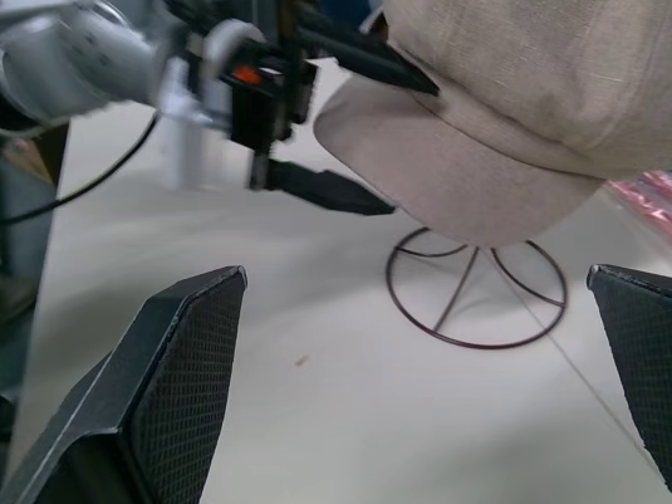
Which is nearer in depth, the surface at 520,157 or the hat stand seen at 457,290?
[A] the hat stand seen at 457,290 [B] the surface at 520,157
B
I'm trying to tell which is farther from the camera, the surface at 254,133 or the surface at 614,334.
[A] the surface at 254,133 [B] the surface at 614,334
A
So is the surface at 189,19 further from the camera than 40 cm, would you say?
[A] Yes [B] No
B
Tell me if the surface at 564,123 is beyond 12 cm from the camera.
[A] Yes [B] No
A
What's the distance from my viewpoint to the surface at 93,9?
[A] 29.9 cm [B] 10.1 cm [C] 17.4 cm
A
Under 17 cm from the camera, the surface at 381,327?
[A] Yes [B] No
B
Let me check the distance from the surface at 381,327 to the hat stand seen at 457,290.
[A] 3.5 cm [B] 7.7 cm [C] 16.6 cm
B
